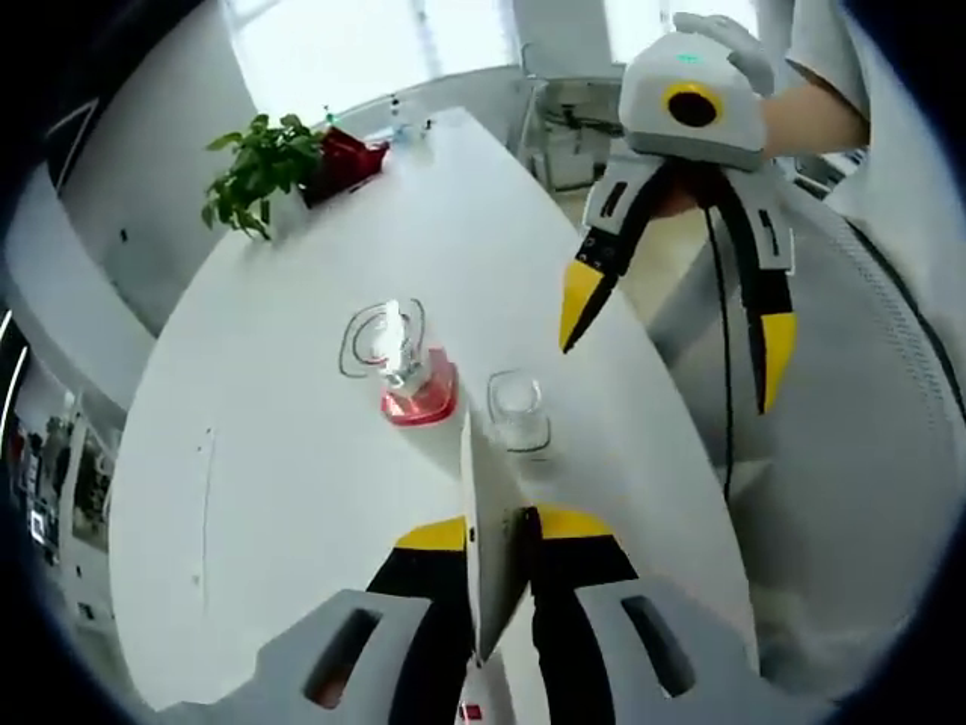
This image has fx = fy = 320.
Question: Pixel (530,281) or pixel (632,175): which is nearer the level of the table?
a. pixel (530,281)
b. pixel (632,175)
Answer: a. pixel (530,281)

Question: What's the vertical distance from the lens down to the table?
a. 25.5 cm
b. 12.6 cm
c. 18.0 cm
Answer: a. 25.5 cm

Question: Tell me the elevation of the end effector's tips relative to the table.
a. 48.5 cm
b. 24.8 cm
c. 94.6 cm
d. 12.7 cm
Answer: d. 12.7 cm

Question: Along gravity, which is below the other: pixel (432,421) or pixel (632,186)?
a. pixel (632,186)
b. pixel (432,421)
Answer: b. pixel (432,421)

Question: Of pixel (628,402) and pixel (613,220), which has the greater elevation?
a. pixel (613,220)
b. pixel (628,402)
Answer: a. pixel (613,220)

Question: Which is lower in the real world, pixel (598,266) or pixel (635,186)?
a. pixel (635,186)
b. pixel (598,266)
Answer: b. pixel (598,266)

